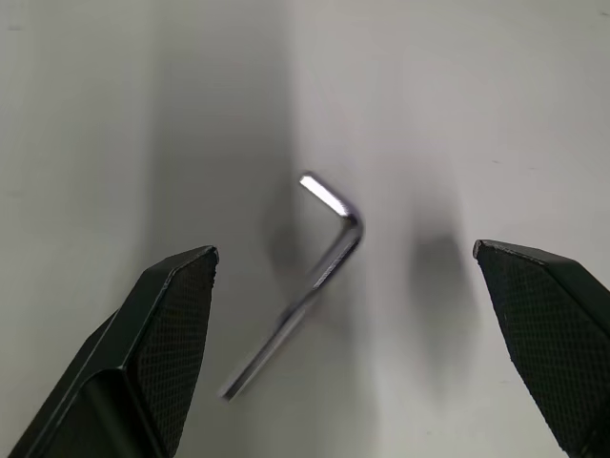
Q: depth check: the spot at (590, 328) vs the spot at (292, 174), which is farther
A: the spot at (292, 174)
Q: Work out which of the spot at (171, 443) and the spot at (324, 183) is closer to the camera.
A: the spot at (171, 443)
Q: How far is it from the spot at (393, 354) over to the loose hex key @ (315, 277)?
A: 3.4 cm
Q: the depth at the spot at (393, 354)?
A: 11.5 cm
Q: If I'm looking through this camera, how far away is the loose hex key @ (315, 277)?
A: 11.8 cm
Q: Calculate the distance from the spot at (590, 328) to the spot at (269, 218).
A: 8.5 cm
